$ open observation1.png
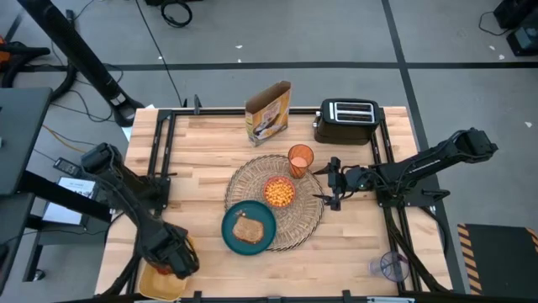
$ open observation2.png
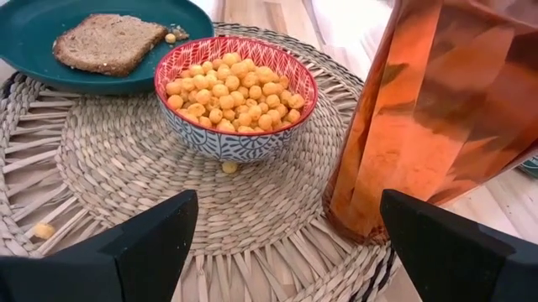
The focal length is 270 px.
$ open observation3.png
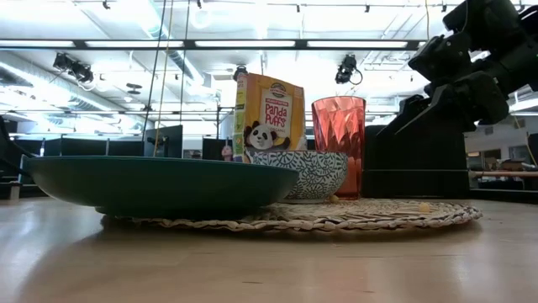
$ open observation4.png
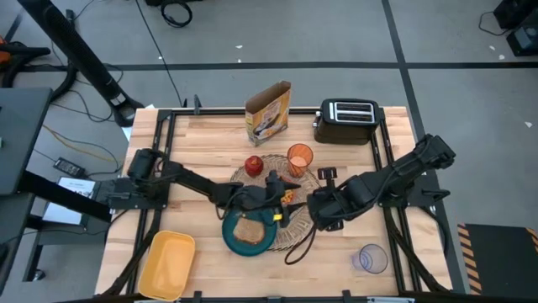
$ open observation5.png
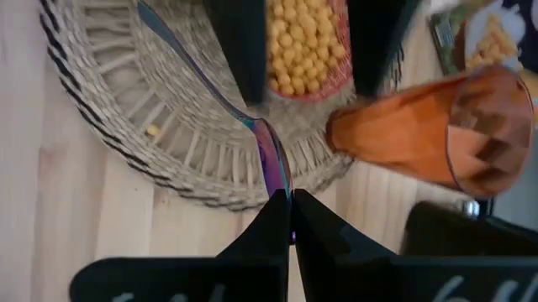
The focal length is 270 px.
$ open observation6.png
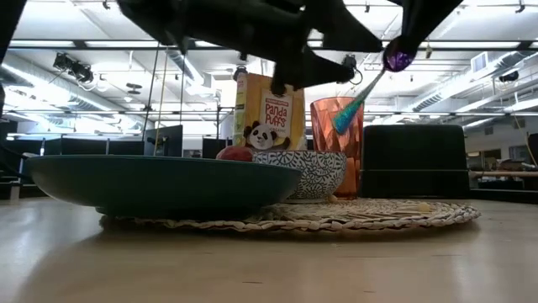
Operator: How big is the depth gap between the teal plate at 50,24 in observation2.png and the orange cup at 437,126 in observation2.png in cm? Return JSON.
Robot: {"estimate_cm": 16.4}
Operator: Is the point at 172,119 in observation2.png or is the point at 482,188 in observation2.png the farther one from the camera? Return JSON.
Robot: {"estimate": "point at 482,188 in observation2.png"}
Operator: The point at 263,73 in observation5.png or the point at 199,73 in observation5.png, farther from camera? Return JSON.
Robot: {"estimate": "point at 199,73 in observation5.png"}
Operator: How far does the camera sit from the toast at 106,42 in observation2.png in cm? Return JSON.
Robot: {"estimate_cm": 27.5}
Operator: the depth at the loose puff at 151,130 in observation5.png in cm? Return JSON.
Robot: {"estimate_cm": 24.9}
